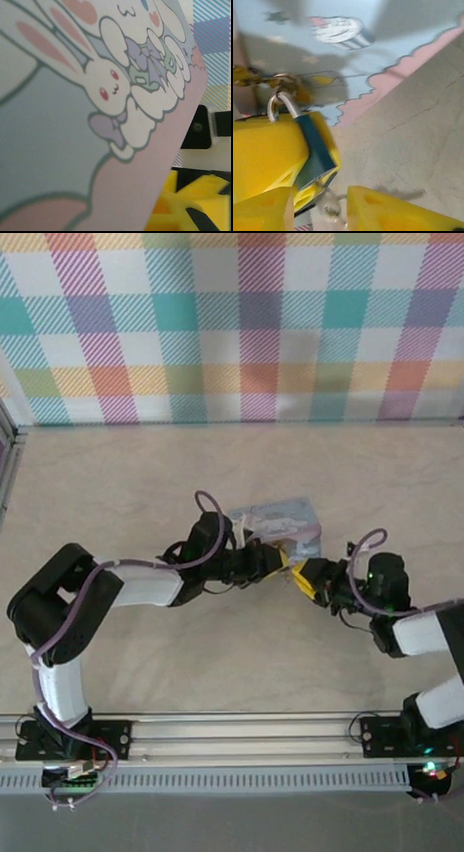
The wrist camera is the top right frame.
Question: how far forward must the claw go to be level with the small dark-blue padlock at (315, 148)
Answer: 0.017m.

